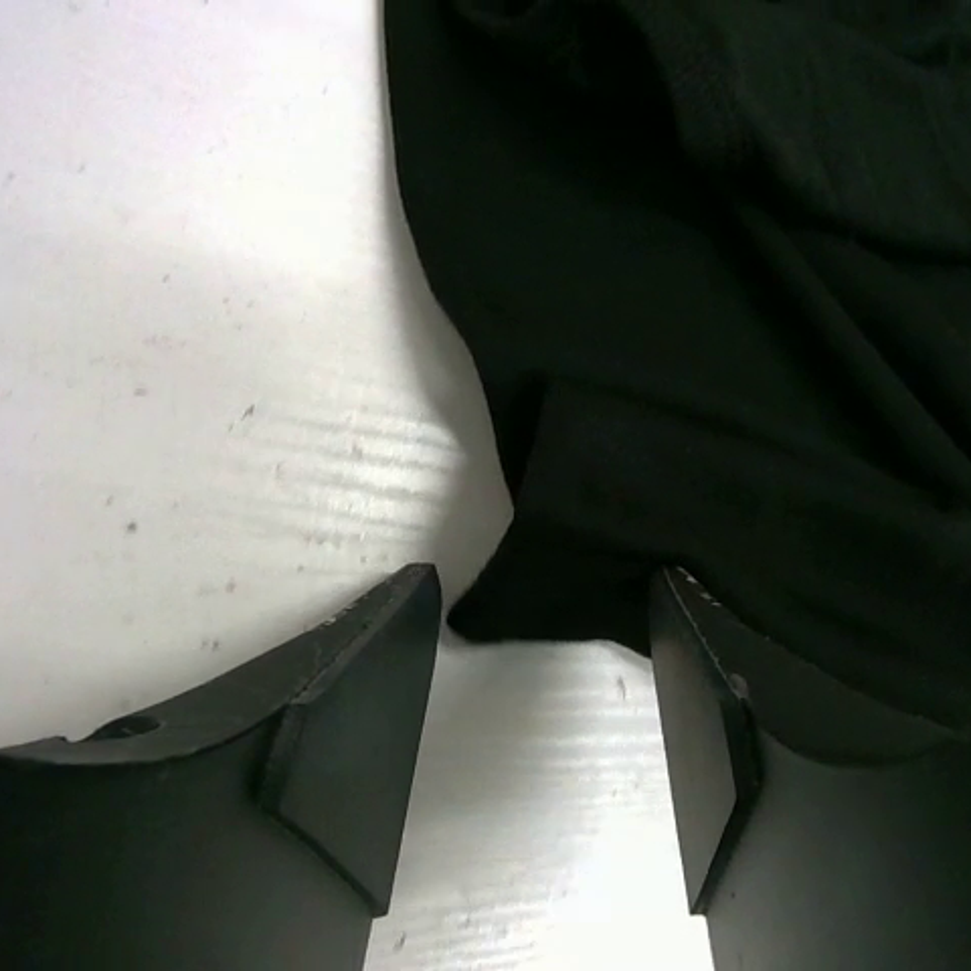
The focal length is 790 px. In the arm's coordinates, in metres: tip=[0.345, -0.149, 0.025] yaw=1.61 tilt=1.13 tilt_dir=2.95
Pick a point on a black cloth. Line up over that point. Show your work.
Black cloth: at (832, 294)
Going straight down, the gripper lands at: (523, 587)
Gap right in the image ≈ 0.081 m
Gap up in the image ≈ 0.076 m
Image right, in the arm's axes = (cos(yaw), sin(yaw)) = (cos(1.61), sin(1.61)) = (-0.039, 0.999)
Image up, in the arm's axes = (-sin(yaw), cos(yaw)) = (-0.999, -0.039)
Move = gap right × image right + gap up × image up = 0.081 × (-0.039, 0.999) + 0.076 × (-0.999, -0.039) = (-0.079, 0.078) m
New position = tip + move = (0.345, -0.149) + (-0.079, 0.078) = (0.266, -0.071) m
Length of the move = √((-0.079)² + 0.078²) = 0.111 m
Lined up before the move (within 0.02 m)? 0.111 ≥ 0.02, so no
